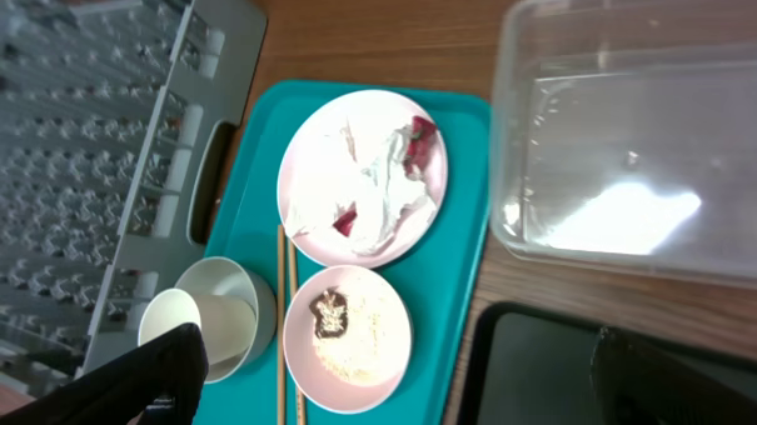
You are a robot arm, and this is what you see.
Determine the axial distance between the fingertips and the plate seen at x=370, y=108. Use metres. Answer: approx. 0.353 m
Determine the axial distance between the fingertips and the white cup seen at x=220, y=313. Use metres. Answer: approx. 0.221 m
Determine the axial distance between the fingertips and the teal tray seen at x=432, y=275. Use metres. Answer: approx. 0.242 m
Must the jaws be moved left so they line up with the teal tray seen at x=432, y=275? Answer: no
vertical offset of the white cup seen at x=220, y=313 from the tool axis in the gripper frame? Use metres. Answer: down by 0.179 m
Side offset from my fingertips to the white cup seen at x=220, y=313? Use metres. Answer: left by 0.163 m
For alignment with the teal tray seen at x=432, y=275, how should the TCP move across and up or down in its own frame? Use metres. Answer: right by 0.031 m; down by 0.151 m
